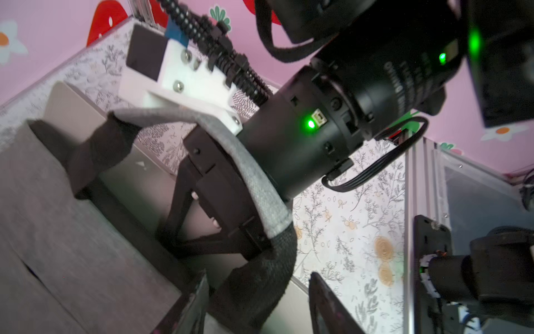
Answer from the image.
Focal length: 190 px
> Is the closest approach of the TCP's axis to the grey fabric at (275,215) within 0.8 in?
no
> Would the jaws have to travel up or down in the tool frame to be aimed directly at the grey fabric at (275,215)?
up
